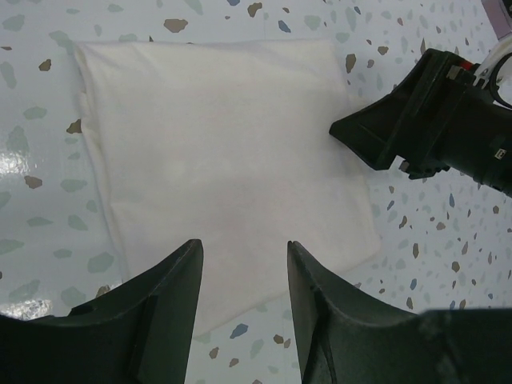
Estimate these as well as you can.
Query: Would you need to slide right to line up with the white cloth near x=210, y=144? Return a boolean.
Result: false
Query: fingertips to the white cloth, forward component along the approach axis only? Give it in meters. Digits only.
Result: 0.142
